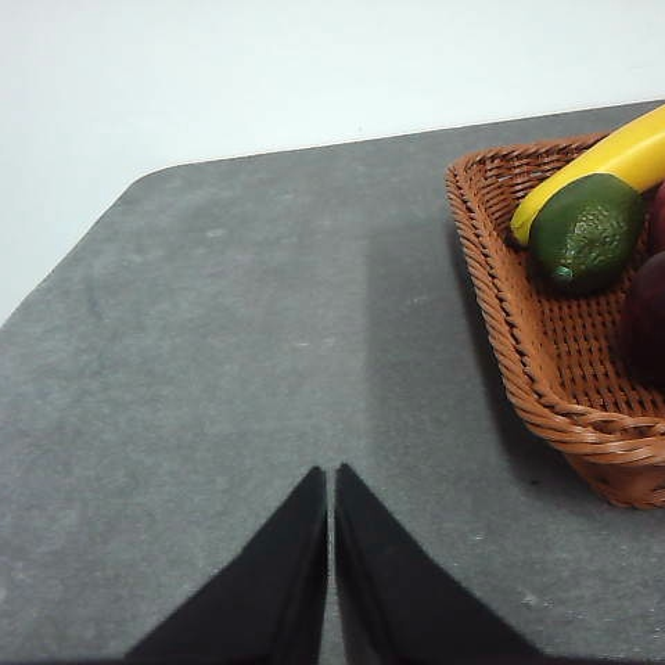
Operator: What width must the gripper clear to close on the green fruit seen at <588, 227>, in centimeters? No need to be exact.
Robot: 5 centimeters
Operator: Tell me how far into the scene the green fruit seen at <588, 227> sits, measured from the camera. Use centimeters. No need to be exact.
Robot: I'd say 33 centimeters.
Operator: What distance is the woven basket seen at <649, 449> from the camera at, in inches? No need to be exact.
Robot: Roughly 8 inches.
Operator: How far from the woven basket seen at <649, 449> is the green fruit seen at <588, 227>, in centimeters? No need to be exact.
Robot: About 16 centimeters, straight-line.
